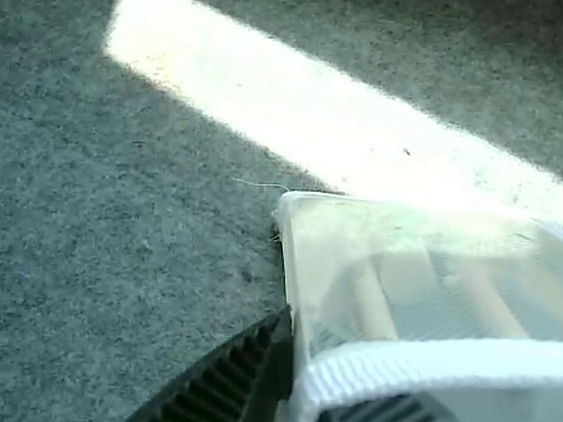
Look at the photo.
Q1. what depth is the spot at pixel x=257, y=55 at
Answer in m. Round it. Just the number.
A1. 0.35

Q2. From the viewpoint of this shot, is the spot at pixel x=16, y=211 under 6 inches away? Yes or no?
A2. No.

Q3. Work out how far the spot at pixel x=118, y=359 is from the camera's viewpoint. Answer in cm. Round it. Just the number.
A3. 26

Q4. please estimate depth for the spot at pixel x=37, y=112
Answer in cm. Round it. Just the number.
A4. 33

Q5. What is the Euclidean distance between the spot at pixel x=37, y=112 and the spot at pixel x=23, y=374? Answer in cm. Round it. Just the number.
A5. 15

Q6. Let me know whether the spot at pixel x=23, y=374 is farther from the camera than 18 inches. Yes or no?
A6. No.

